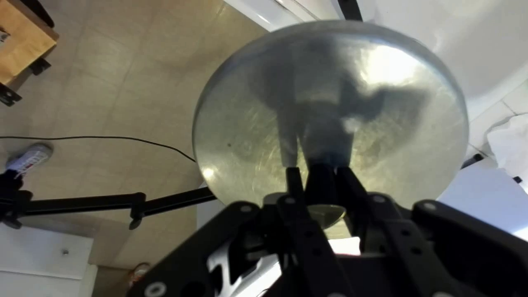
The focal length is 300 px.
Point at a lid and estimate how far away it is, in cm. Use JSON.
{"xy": [329, 111], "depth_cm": 14.8}
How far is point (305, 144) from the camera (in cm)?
16.0
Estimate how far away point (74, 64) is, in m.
1.358
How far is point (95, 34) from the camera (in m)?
1.286
